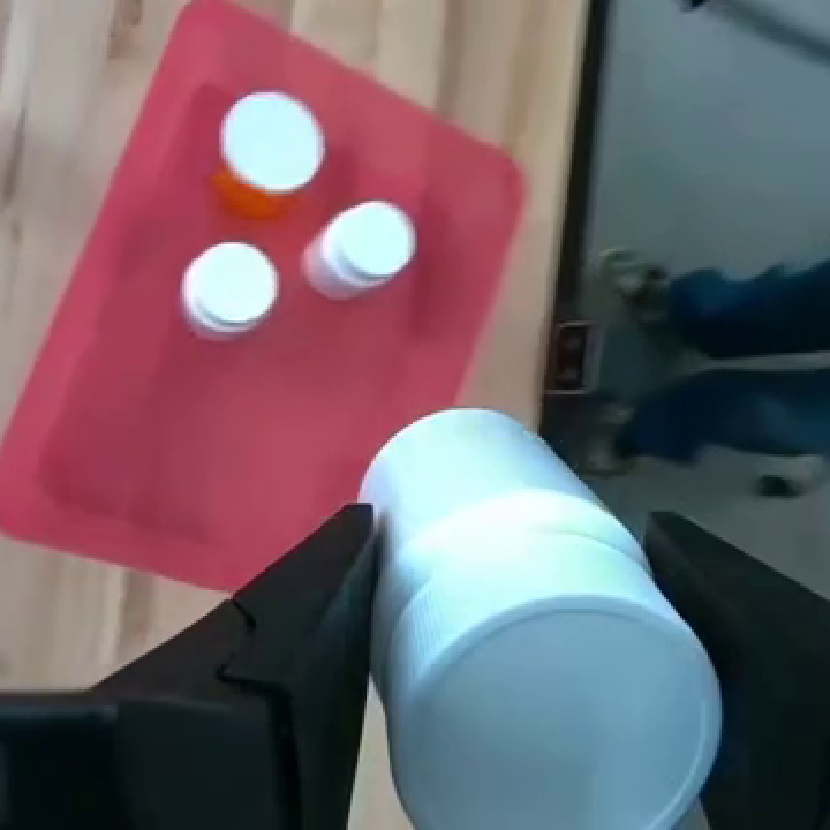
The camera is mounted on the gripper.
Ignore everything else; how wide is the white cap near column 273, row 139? roughly 4.6 centimeters
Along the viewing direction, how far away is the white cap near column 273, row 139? roughly 34.4 centimeters
